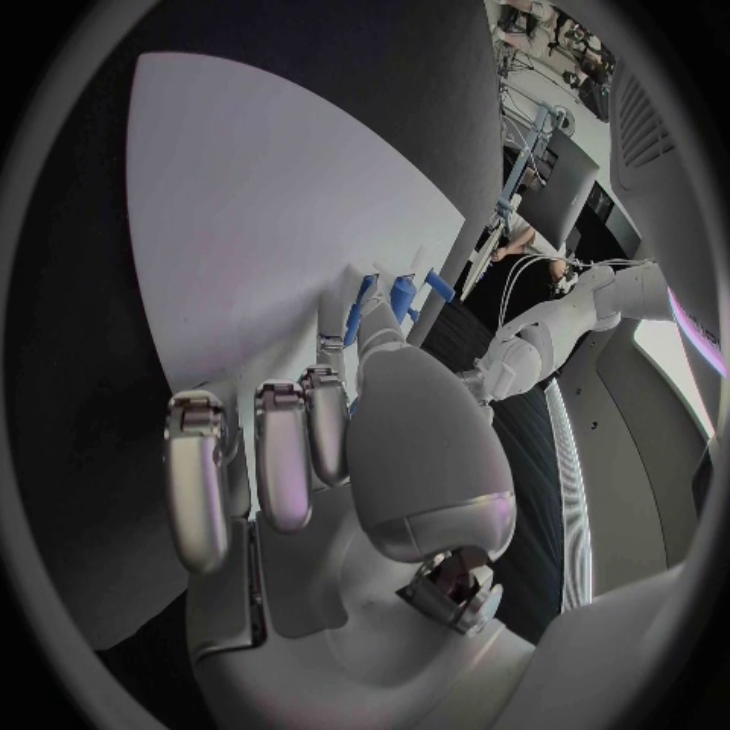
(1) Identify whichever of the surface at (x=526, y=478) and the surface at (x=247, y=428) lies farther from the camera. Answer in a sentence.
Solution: Between the surface at (x=526, y=478) and the surface at (x=247, y=428), the more distant from the lens is the surface at (x=526, y=478).
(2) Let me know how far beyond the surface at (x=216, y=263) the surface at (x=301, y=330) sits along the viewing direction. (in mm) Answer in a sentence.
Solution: The depth of the surface at (x=301, y=330) minus the depth of the surface at (x=216, y=263) comes out to 68 millimetres.
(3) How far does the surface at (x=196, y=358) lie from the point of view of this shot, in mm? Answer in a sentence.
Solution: From the viewpoint of this photo, the surface at (x=196, y=358) is 73 millimetres away.
